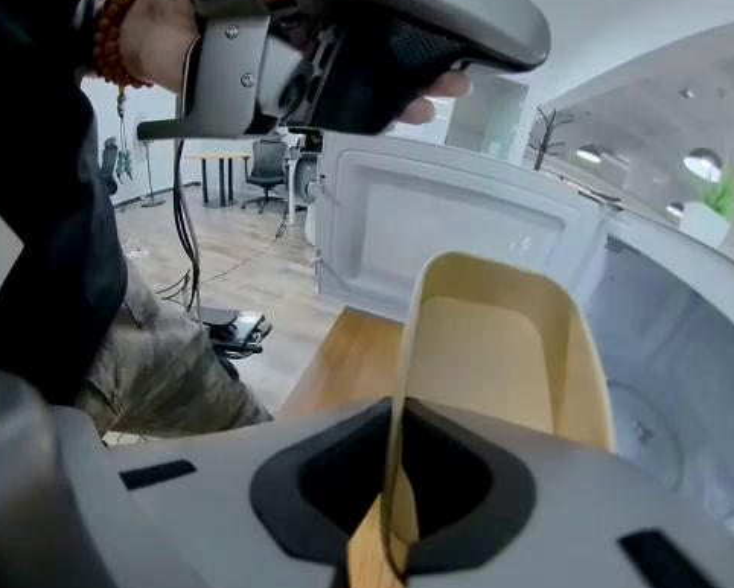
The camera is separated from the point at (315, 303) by 161.5 centimetres.
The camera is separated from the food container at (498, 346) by 14.7 centimetres.
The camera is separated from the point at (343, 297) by 36.7 centimetres.
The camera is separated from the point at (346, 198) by 28.0 centimetres.
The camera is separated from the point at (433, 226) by 26.8 centimetres.
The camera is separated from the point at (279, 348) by 130.3 centimetres.
